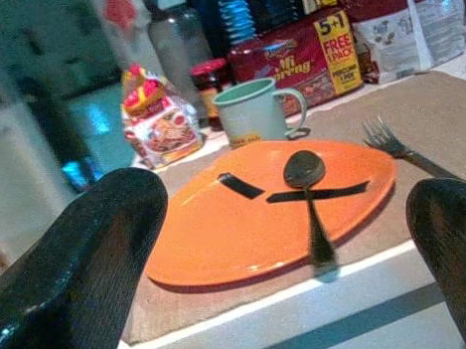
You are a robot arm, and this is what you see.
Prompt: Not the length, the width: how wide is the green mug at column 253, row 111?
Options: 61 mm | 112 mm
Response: 112 mm

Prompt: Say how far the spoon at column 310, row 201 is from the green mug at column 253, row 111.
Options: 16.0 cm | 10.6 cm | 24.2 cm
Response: 16.0 cm

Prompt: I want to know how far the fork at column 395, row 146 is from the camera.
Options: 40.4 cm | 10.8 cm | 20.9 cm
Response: 40.4 cm

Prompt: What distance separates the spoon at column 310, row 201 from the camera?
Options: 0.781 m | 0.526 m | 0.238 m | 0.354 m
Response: 0.354 m

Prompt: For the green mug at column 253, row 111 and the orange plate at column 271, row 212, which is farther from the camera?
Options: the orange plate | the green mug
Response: the green mug

